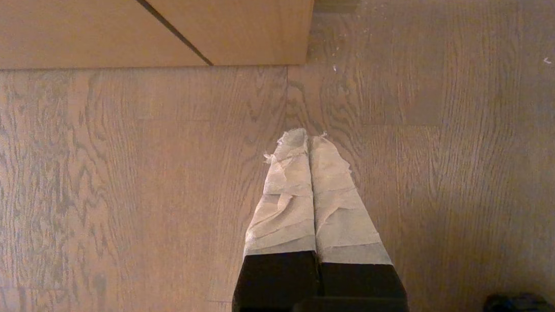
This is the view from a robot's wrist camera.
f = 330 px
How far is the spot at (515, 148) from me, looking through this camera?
Roughly 22.7 inches
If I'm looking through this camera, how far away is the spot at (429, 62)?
Roughly 22.6 inches
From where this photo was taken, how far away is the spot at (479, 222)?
Roughly 23.0 inches
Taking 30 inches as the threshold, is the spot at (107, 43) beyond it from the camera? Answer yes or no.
No
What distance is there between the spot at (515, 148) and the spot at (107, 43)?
Roughly 26.4 inches
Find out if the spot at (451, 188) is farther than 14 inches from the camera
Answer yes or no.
Yes
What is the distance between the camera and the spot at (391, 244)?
Roughly 23.2 inches
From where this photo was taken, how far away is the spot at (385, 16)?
Roughly 22.6 inches
